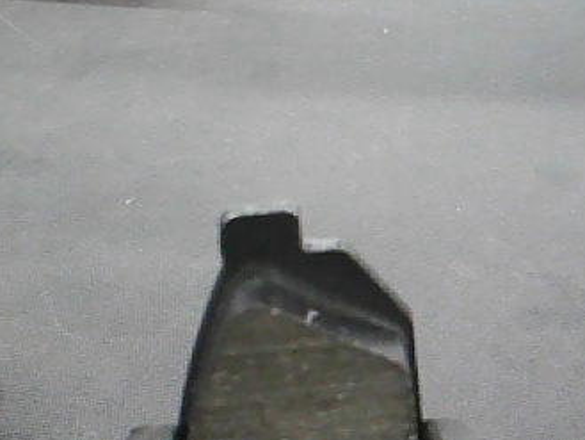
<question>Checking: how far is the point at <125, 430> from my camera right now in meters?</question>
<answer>0.470 meters</answer>
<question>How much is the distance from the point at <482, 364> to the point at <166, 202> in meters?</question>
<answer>0.281 meters</answer>
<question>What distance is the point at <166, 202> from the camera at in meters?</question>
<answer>0.672 meters</answer>
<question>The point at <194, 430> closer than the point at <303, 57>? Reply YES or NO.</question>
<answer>YES</answer>
